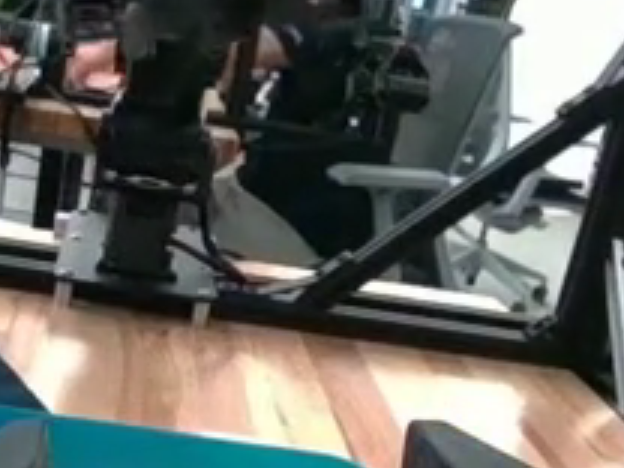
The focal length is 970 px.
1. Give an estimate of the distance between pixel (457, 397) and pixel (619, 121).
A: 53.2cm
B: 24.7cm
B: 24.7cm
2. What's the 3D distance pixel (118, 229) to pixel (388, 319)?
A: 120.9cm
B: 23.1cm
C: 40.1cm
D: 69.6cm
B: 23.1cm
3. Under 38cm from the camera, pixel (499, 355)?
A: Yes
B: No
B: No
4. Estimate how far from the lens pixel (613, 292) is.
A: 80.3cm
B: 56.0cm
A: 80.3cm
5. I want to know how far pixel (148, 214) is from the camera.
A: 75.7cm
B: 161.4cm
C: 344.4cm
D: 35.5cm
A: 75.7cm
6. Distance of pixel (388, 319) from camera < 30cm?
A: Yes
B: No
B: No
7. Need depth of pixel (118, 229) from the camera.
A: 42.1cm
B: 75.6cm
B: 75.6cm
